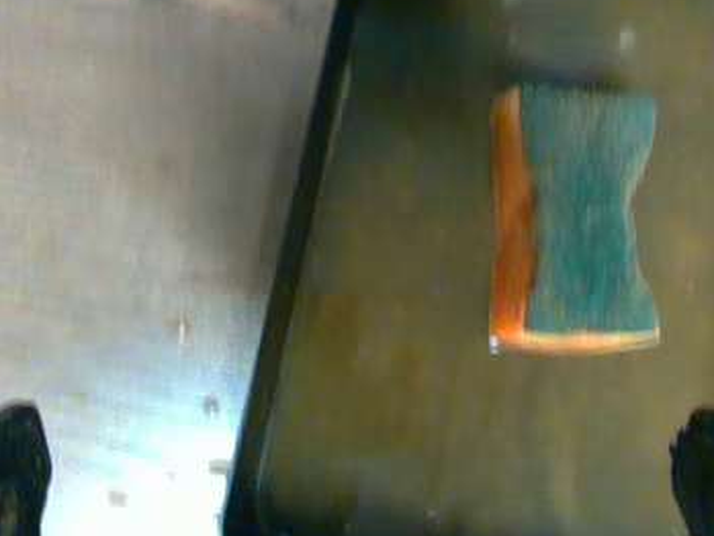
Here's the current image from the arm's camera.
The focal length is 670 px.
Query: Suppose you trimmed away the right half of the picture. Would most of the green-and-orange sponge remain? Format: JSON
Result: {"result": "no"}
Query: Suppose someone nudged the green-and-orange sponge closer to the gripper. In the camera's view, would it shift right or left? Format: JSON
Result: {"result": "left"}
